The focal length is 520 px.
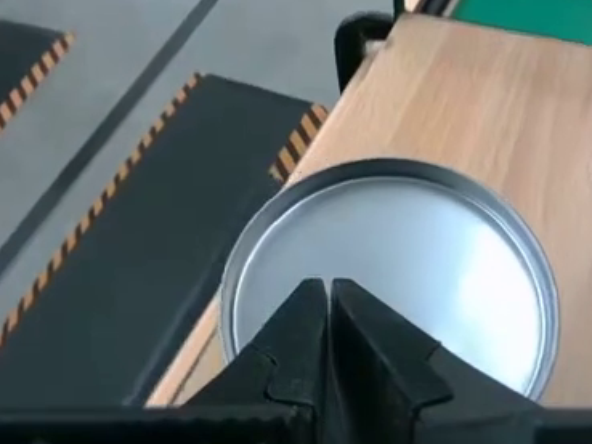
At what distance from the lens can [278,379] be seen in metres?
0.065

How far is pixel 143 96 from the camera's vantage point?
168.7 centimetres

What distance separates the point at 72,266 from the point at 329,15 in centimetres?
112.5

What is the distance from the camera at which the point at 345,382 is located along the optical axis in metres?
0.089

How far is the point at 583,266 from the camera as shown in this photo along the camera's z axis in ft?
0.637

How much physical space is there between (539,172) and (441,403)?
0.597 ft

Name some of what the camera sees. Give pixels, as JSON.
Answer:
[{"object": "blue-labelled can", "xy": [392, 282]}]

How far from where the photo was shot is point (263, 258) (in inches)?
4.71

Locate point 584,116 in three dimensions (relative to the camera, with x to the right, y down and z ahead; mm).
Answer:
(124, -45, 224)

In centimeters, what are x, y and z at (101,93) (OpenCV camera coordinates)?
(-66.1, -43.6, 173.4)

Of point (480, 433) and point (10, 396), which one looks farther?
point (10, 396)

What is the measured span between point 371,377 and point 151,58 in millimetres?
1872

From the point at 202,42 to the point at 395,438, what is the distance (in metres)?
1.847

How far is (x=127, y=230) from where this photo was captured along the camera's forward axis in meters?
1.421

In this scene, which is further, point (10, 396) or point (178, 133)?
point (178, 133)

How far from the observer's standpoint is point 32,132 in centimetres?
170.7

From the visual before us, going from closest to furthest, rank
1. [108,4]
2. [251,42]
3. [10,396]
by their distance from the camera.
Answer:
1. [10,396]
2. [251,42]
3. [108,4]

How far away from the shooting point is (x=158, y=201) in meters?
1.445
